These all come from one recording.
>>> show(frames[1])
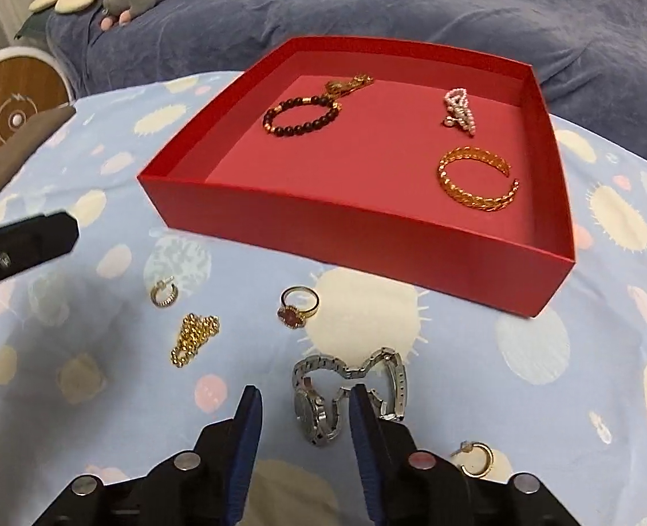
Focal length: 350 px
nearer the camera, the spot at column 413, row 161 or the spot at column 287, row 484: the spot at column 287, row 484
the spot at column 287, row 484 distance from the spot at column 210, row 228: 152 mm
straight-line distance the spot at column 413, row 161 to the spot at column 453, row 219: 61 mm
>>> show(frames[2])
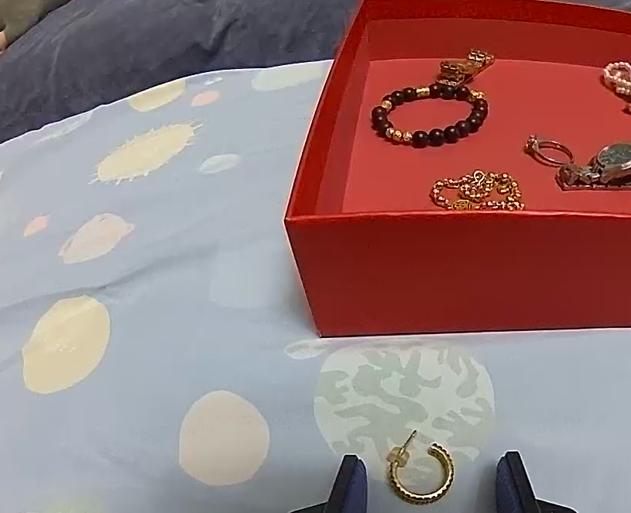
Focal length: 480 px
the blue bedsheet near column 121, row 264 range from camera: 200 mm
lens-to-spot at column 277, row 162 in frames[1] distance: 258 mm
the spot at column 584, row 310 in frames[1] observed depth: 164 mm
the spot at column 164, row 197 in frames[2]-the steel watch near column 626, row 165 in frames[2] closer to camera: the steel watch near column 626, row 165 in frames[2]
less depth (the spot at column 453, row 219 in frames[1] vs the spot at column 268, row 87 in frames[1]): the spot at column 453, row 219 in frames[1]
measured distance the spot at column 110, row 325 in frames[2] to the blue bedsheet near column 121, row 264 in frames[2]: 33 mm
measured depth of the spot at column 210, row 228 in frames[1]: 209 mm
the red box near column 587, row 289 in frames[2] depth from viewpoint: 124 mm
